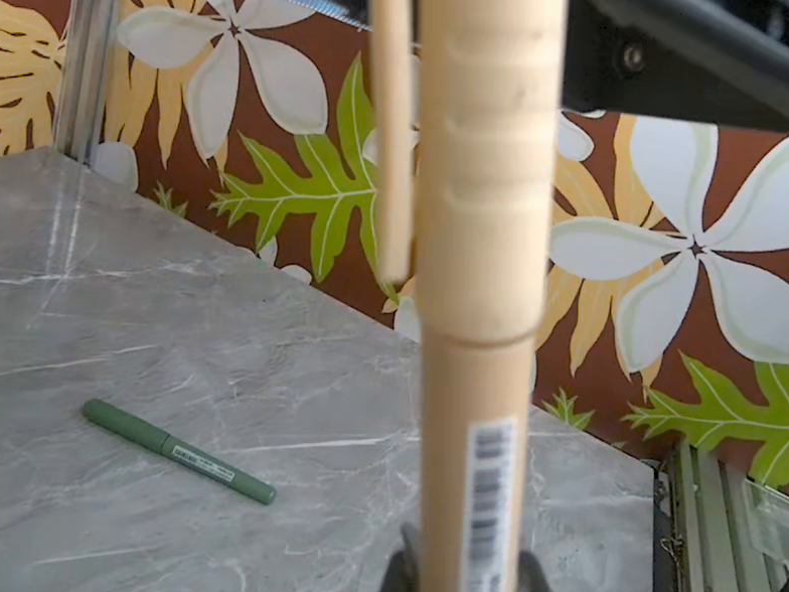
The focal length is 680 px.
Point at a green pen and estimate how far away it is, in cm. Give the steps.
Position in the image: (104, 416)
Edge pixels: (83, 404), (274, 496)
Size in pixels = √((274 - 83)² + (496 - 404)²) = 212 px
True size ≈ 13.9 cm
Distance from the camera = focal length × true size / size in pixels = 680 × 13.9 / 212 = 44.6 cm
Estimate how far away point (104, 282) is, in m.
0.578
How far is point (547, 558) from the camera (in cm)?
49.6
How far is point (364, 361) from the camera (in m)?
0.614
